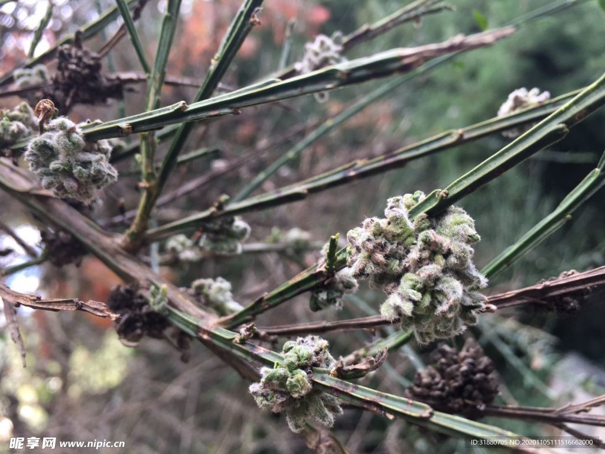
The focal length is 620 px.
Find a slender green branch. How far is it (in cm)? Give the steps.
Location: (294, 84)
Edge pixels: (88, 136), (511, 30)
Span in the image = sqrt((511 - 88)**2 + (136 - 30)**2) = 436 px
Actual span ~ 7.5 cm
Depth = focal length * actual span / span in the image = 620 * 7.5 / 436 = 10.7 cm
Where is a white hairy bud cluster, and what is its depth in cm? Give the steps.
Location: (421, 267)
Edge pixels: (379, 219), (469, 324)
Span in the image = sqrt((469 - 379)**2 + (324 - 219)**2) = 138 px
Actual span ~ 2.2 cm
Depth = focal length * actual span / span in the image = 620 * 2.2 / 138 = 9.9 cm
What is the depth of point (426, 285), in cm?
9.5
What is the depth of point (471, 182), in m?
0.10
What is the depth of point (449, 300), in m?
0.09
